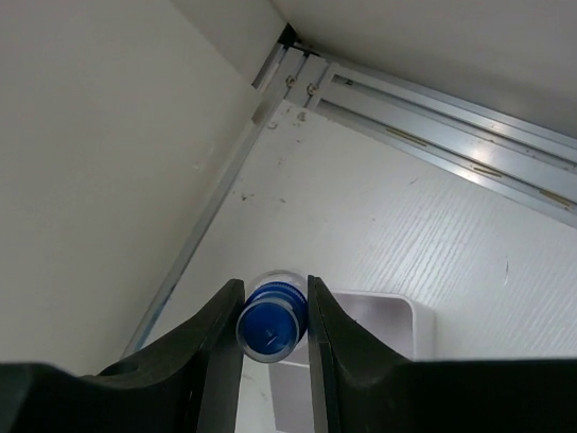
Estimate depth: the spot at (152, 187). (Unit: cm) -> ~39.5 cm
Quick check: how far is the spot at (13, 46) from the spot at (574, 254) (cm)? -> ~40.7 cm
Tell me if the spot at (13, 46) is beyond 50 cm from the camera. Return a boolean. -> false
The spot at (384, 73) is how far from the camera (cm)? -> ~42.4 cm
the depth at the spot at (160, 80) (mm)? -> ~351 mm
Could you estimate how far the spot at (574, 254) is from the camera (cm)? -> ~30.9 cm
